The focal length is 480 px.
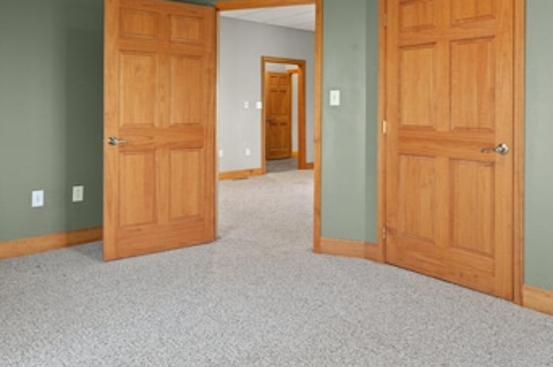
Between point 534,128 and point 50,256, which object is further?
point 50,256

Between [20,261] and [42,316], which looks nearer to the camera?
[42,316]

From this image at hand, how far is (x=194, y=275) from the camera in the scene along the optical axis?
3.39 metres

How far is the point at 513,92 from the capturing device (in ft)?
8.97

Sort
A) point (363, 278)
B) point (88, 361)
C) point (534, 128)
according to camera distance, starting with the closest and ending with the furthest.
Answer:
point (88, 361), point (534, 128), point (363, 278)

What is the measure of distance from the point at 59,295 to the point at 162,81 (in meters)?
1.68

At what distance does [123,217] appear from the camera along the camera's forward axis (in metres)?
3.74

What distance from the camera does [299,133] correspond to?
8880 mm

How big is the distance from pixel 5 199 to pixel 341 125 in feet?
8.65

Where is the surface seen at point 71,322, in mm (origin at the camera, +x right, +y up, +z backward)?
(-1066, -709, -2684)

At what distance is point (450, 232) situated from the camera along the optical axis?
10.4 feet

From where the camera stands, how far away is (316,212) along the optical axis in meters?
3.87

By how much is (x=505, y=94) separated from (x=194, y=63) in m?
2.38

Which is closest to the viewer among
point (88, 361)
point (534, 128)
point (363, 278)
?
point (88, 361)

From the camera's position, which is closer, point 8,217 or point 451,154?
point 451,154

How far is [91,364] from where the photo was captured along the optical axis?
2250 millimetres

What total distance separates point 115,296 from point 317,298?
1206mm

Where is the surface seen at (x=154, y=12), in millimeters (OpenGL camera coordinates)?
(-946, 1336, -3636)

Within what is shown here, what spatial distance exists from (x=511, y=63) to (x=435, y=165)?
82cm

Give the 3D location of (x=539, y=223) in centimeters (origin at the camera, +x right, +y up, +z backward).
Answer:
(148, -22, -273)

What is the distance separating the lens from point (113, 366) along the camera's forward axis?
2.23 m

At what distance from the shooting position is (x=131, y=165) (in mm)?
3721

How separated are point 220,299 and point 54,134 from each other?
210 centimetres
